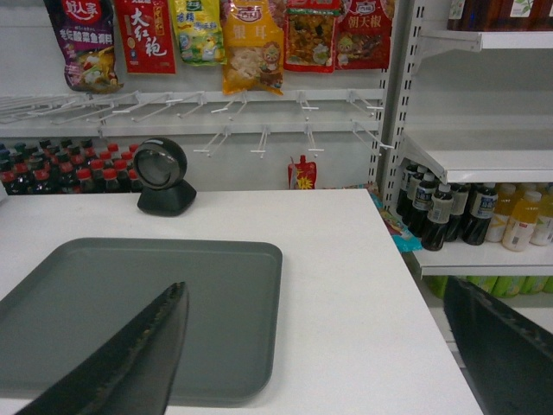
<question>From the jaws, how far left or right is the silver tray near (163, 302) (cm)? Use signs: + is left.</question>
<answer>3.9</answer>
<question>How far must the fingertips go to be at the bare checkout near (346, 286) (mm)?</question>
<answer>394</answer>
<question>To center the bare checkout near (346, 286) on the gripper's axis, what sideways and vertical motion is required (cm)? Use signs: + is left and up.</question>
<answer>(-7.4, -25.8)</answer>
